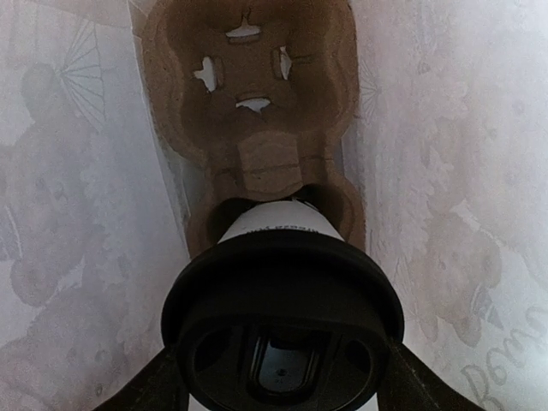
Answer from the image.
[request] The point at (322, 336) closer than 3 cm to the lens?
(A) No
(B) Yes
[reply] (A) No
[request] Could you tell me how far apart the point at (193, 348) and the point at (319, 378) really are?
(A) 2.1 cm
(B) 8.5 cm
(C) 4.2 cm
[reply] (C) 4.2 cm
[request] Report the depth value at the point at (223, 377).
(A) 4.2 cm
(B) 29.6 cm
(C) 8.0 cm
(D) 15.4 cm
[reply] (C) 8.0 cm
